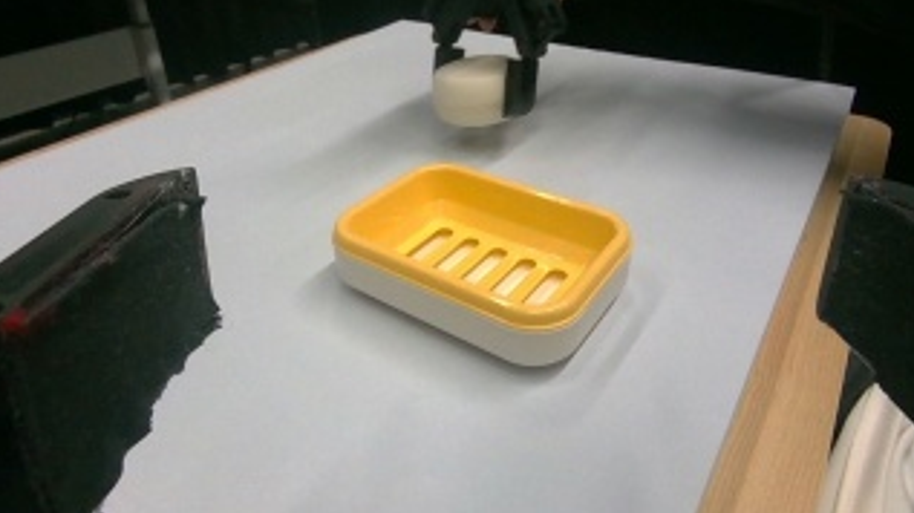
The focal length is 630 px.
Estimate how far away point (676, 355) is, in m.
0.27
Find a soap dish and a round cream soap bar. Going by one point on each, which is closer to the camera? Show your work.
Soap dish: at (494, 257), depth ≈ 33.1 cm
Round cream soap bar: at (471, 79), depth ≈ 42.2 cm
Comparison: 33.1 < 42.2
Closer to the camera: soap dish
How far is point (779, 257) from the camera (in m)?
0.33
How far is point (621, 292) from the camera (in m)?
0.31
